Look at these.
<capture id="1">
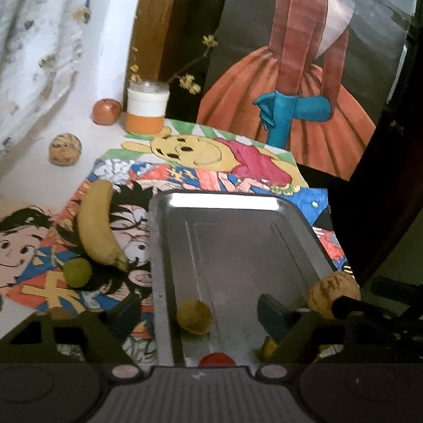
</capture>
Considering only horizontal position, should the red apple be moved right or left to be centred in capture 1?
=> right
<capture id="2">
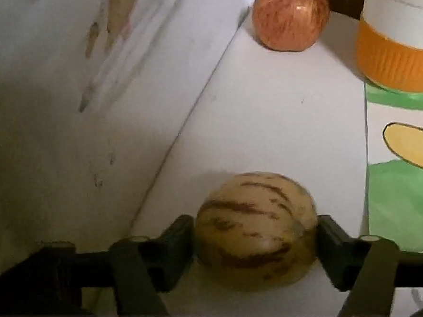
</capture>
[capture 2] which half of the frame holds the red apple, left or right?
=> right
